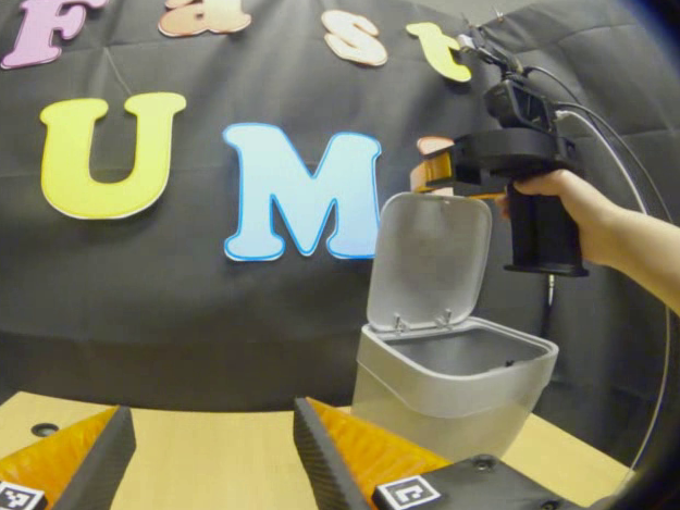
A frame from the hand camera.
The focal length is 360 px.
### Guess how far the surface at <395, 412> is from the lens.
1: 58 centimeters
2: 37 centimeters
2

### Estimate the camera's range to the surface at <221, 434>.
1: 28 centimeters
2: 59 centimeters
2

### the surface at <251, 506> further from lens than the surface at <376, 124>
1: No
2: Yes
1

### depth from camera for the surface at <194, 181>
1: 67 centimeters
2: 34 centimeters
1

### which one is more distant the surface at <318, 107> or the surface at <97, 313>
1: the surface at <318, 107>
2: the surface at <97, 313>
1

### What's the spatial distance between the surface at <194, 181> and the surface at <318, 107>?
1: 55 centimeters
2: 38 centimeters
2

